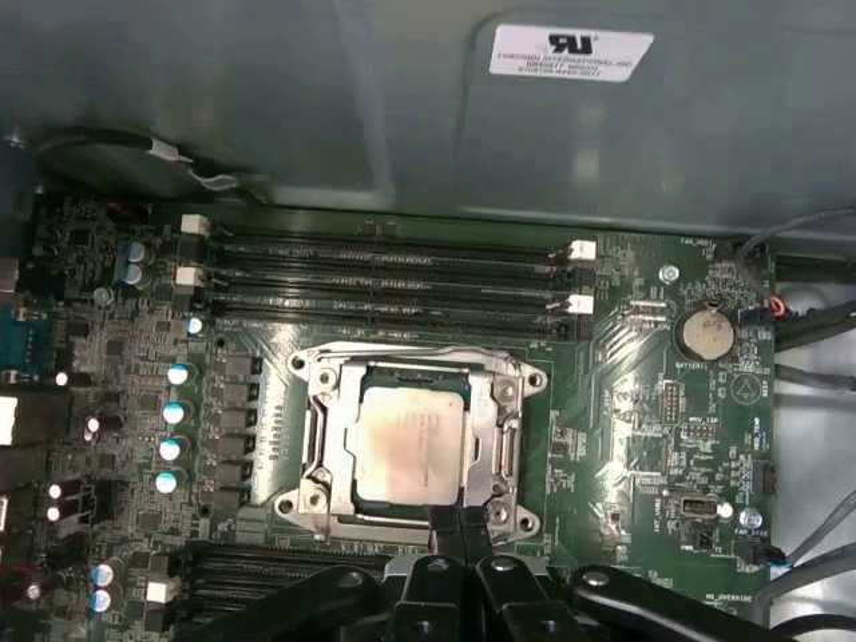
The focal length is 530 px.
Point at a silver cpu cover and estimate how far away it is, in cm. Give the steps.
Location: (396, 442)
Opposite edges: (304, 438), (519, 449)
Apparent size = √((519 − 304)² + (449 − 438)²) = 215 px
Actual size ≈ 8.3 cm
Distance = focal length × actual size / apparent size = 530 × 8.3 / 215 = 20.5 cm
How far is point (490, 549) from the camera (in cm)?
12.5
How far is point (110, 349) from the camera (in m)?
0.21
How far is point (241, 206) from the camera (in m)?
0.22
